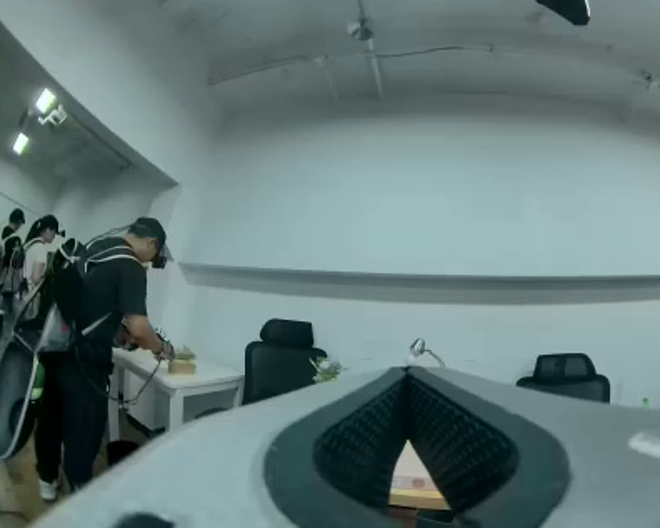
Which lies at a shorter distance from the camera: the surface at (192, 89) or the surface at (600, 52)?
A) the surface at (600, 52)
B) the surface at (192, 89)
A
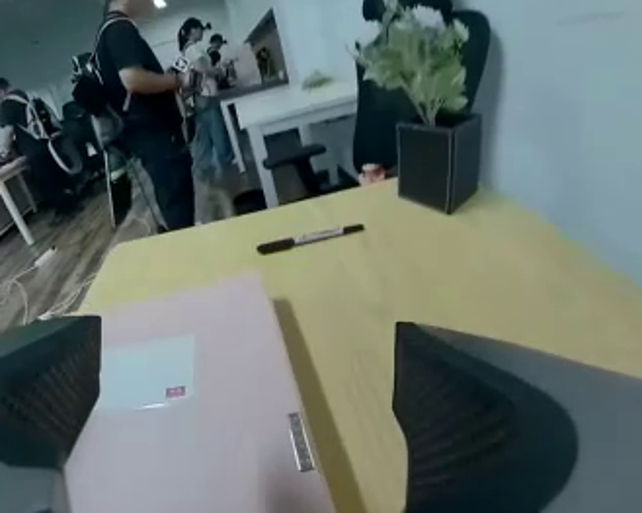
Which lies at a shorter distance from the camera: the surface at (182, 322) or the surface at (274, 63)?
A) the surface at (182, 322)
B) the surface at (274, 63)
A
